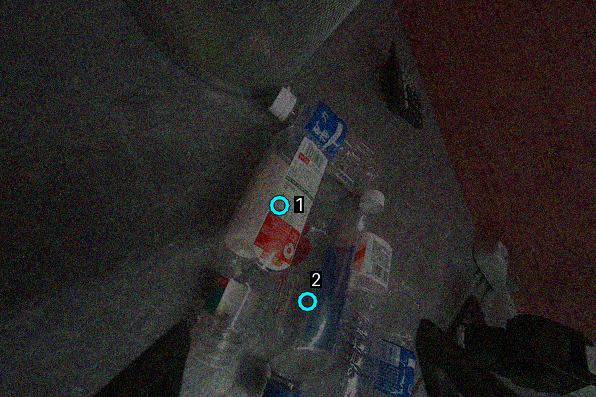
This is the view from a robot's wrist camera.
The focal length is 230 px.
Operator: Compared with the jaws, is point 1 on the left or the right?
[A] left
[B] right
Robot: A
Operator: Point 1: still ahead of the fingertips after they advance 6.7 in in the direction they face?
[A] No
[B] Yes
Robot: A
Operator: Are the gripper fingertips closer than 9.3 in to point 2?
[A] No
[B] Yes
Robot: B
